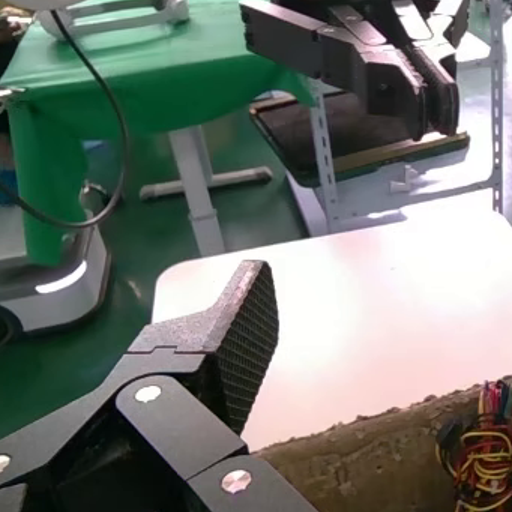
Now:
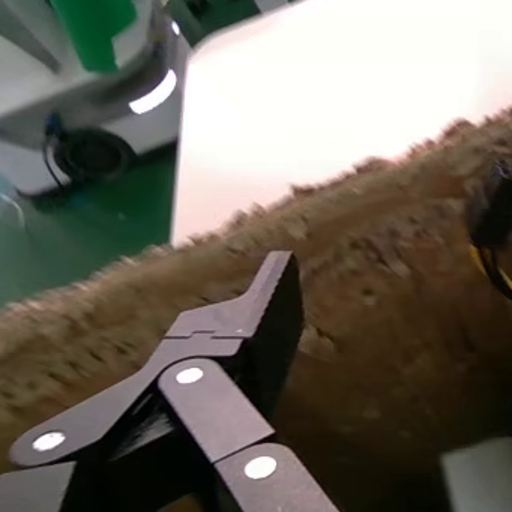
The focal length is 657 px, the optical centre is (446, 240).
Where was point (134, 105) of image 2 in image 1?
[40, 288]
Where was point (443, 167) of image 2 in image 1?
[424, 414]
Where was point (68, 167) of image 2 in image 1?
out of view
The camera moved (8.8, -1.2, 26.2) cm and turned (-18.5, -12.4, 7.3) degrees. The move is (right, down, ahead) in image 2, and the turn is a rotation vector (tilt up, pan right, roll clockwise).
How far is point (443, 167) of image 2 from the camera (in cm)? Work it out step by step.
In image 1: (424, 414)
Lens distortion: small
Corrected for the turn = (424, 414) rotated by (18.5, 12.4, -7.3) degrees = (576, 191)
Disparity in x = 576 - 443 = 133 px
Pixels from centre = 576 - 446 = 130 px
Depth = (focal length * move right - pixels from centre * move ahead) / disparity = (657 * 8.8 - 130 * 26.2) / 133 = (5781.6 - 3406) / 133 = 2375.6 / 133 = 17.9 cm
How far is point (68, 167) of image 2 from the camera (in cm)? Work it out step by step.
In image 1: out of view, so can't triangulate
Depth: about 176.7 cm
